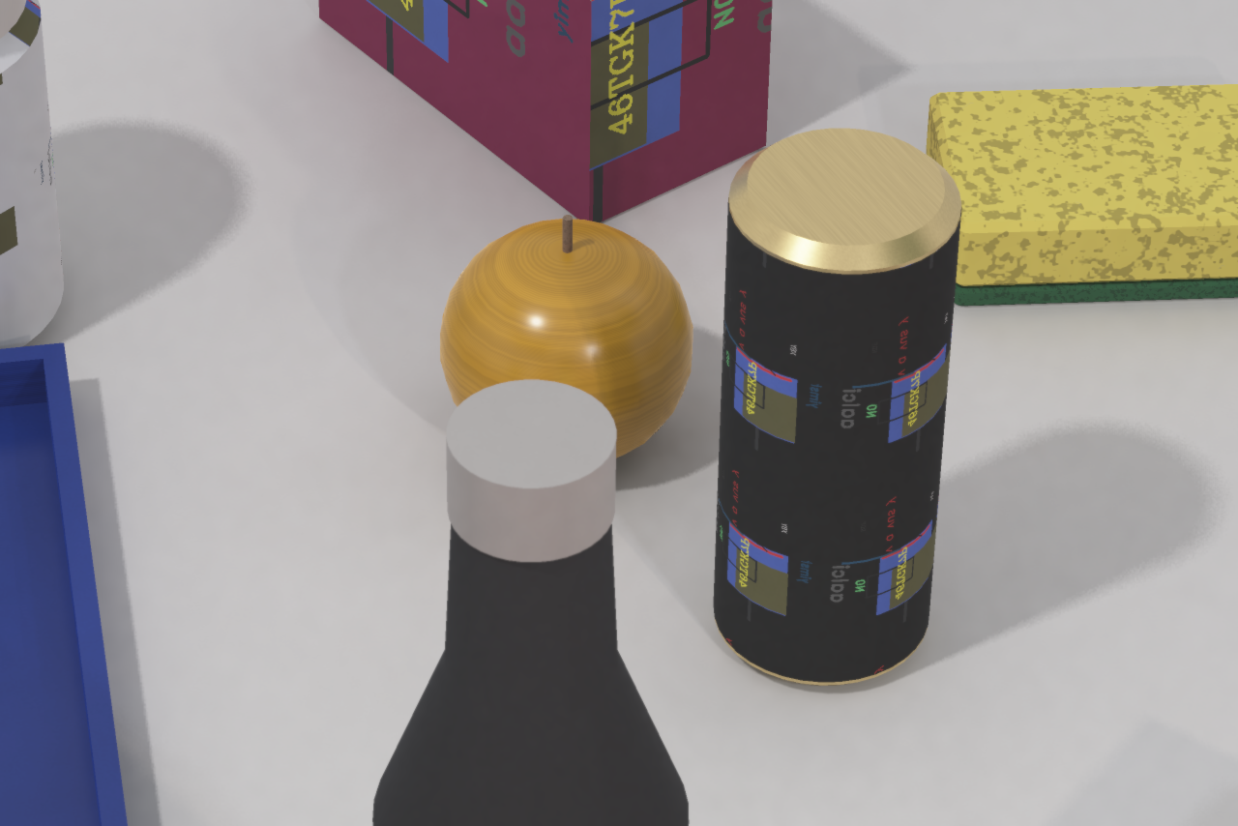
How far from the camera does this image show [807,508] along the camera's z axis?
3.309ft

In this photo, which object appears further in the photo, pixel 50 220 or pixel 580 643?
pixel 50 220

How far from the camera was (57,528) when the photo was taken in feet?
3.561

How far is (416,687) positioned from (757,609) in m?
0.085

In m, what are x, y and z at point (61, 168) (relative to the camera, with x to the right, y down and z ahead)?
(-0.156, -0.068, 1.208)

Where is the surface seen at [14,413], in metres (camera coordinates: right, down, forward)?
(-0.157, 0.000, 1.120)

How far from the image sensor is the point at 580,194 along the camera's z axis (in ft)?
3.890

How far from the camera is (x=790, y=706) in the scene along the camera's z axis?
41.07 inches

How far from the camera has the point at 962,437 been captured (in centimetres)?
112.3

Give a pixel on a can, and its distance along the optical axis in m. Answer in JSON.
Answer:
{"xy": [833, 403], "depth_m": 0.988}

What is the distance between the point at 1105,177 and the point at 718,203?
109mm

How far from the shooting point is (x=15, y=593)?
1.066 meters

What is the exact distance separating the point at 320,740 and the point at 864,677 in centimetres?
13.2

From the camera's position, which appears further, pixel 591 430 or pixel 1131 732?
pixel 1131 732

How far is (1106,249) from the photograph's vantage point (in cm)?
115.5

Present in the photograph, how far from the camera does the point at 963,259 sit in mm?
1154

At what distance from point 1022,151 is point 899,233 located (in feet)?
0.704

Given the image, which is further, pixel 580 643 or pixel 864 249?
pixel 864 249
